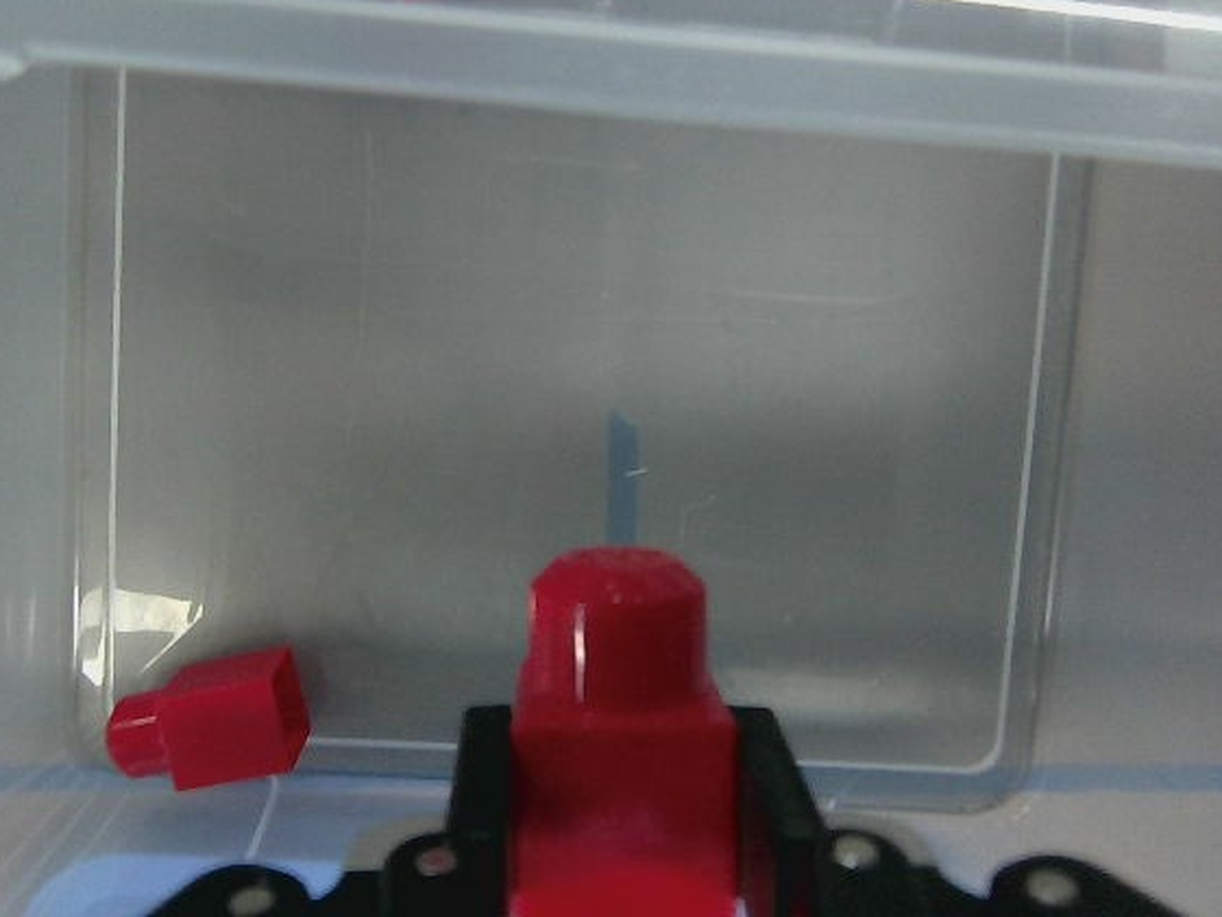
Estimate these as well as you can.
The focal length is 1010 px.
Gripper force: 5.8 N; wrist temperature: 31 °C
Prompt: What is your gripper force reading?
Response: My gripper force reads 5.8 N.

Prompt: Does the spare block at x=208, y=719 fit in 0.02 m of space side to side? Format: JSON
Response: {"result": false}

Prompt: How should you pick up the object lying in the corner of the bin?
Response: Free the gripper first, then grasp its flat sides.

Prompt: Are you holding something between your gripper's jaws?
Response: Yes, there is a red piece between my jaws.

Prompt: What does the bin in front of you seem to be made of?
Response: It seems to be made of clear plastic.

